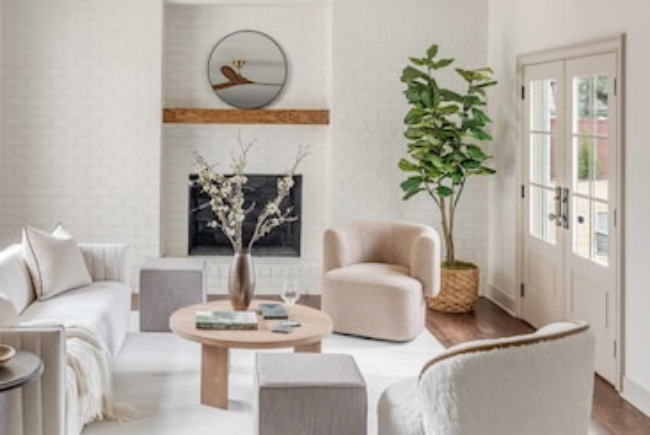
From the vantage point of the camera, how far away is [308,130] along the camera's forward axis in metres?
7.48

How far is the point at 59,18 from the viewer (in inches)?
272

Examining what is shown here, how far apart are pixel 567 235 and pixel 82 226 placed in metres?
3.77

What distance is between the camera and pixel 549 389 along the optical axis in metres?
2.94

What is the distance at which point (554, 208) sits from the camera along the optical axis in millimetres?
5868

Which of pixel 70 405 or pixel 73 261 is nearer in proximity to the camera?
pixel 70 405

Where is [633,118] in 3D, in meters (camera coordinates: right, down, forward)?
(1.59, -0.51, 4.69)

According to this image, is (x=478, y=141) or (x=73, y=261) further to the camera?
(x=478, y=141)

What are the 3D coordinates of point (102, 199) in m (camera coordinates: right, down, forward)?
(-1.82, -0.15, 7.01)

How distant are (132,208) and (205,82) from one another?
4.10 ft

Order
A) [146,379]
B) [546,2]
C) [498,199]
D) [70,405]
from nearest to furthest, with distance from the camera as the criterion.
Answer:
[70,405], [146,379], [546,2], [498,199]

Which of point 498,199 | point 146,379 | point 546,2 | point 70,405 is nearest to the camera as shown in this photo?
point 70,405

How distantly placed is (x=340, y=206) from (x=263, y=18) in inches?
67.4

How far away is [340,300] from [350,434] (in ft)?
8.29

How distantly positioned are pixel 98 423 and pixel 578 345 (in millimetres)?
2171

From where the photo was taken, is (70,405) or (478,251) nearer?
(70,405)

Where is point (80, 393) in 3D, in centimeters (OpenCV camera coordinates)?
(-105, 76, 366)

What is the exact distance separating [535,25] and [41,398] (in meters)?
4.39

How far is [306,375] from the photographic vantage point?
3.28 metres

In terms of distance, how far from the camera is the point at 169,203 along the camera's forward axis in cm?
736

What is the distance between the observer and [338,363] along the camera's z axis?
11.4 ft

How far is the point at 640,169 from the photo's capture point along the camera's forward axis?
15.1 ft

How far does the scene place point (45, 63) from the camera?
273 inches
